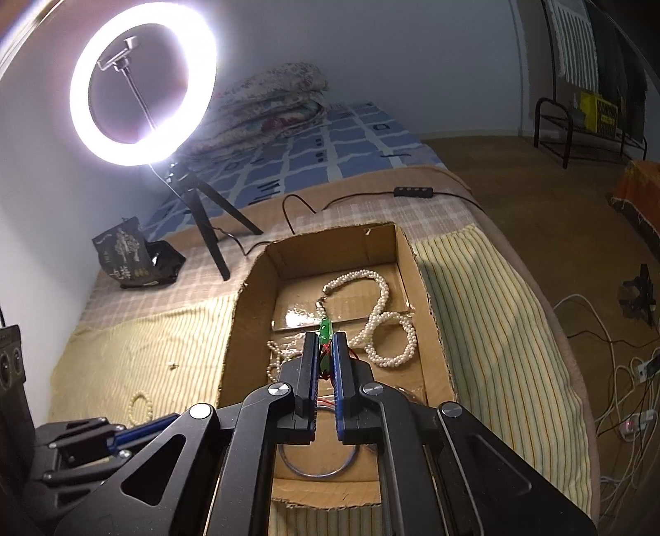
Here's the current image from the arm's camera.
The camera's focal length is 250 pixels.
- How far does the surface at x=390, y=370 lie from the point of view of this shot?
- 8.7 inches.
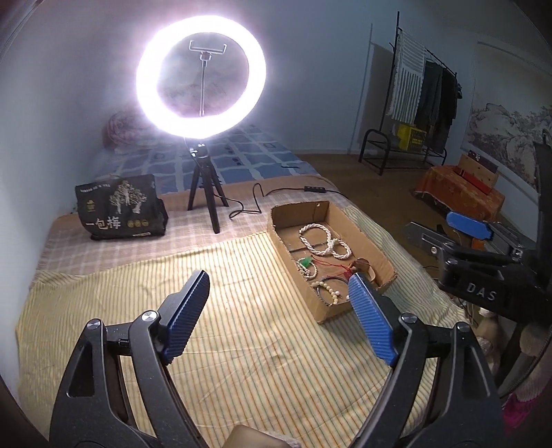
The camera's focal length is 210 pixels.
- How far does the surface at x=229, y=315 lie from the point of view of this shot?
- 12.5 inches.
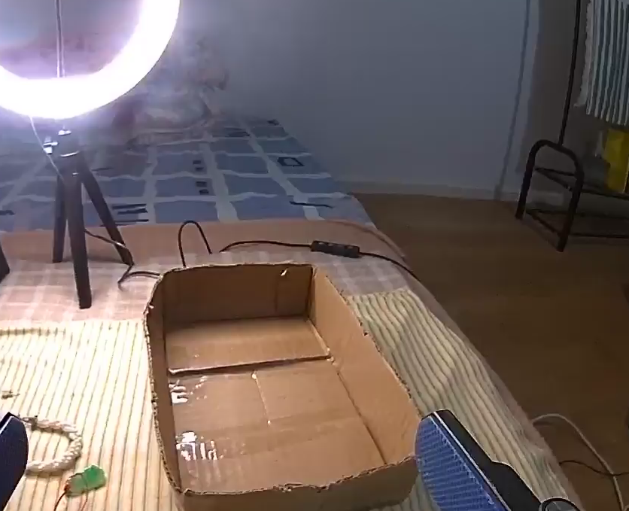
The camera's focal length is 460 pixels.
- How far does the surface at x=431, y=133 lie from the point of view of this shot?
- 77.4 inches.
